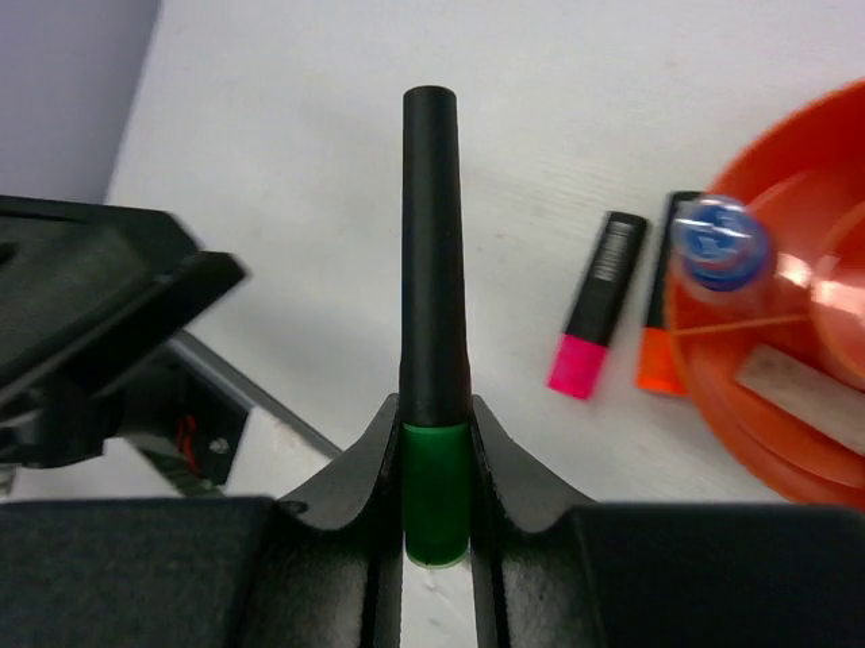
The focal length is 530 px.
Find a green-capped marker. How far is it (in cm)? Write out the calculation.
Pixel: (434, 367)
Edge pixels: (403, 327), (465, 327)
Size in pixels = 465 - 403 = 62 px
Real size ≈ 1.3 cm
Distance = focal length * real size / size in pixels = 530 * 1.3 / 62 = 11.1 cm
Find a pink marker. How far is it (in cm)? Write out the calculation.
Pixel: (587, 336)
Edge pixels: (567, 394), (627, 214)
Size in pixels = sqrt((627 - 567)^2 + (394 - 214)^2) = 190 px
Real size ≈ 10.3 cm
Distance = focal length * real size / size in pixels = 530 * 10.3 / 190 = 28.7 cm
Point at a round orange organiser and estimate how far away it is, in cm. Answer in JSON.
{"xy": [798, 178], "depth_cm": 19.6}
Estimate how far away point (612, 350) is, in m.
0.30
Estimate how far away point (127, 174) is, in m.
0.58
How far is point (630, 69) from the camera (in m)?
0.30
